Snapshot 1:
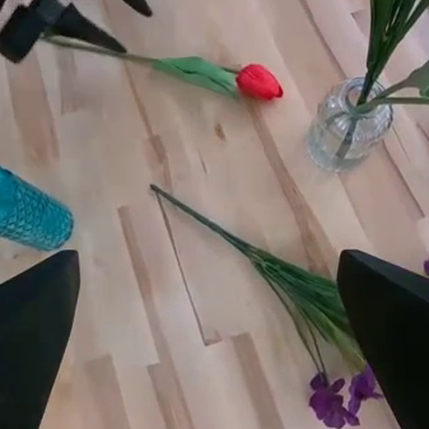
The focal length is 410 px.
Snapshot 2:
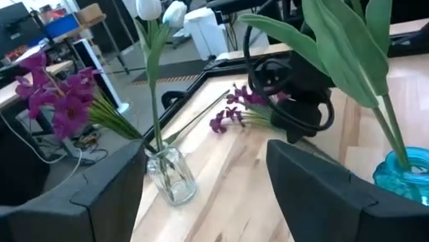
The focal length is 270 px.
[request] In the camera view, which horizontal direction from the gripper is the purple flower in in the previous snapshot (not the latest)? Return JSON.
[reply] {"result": "right"}
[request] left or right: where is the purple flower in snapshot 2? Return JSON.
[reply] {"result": "left"}
